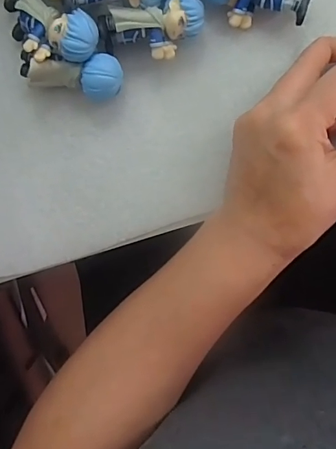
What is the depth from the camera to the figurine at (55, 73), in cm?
27.1
